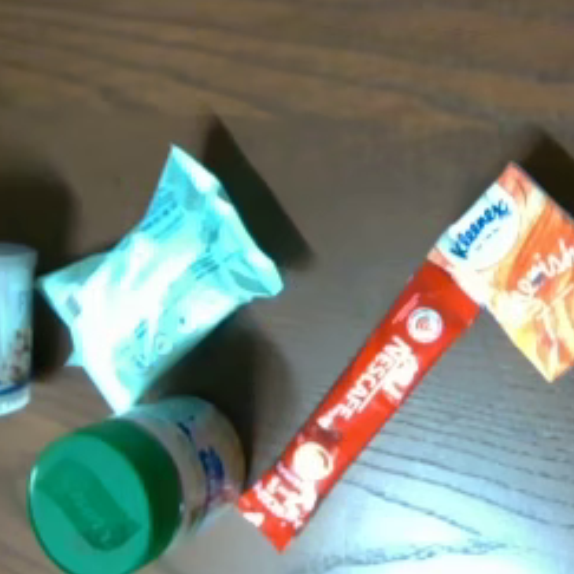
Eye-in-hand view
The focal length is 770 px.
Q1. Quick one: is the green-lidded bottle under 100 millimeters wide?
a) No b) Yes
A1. b) Yes

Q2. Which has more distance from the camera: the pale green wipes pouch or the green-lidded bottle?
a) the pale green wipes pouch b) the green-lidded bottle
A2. a) the pale green wipes pouch

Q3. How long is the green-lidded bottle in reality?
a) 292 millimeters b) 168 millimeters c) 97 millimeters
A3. c) 97 millimeters

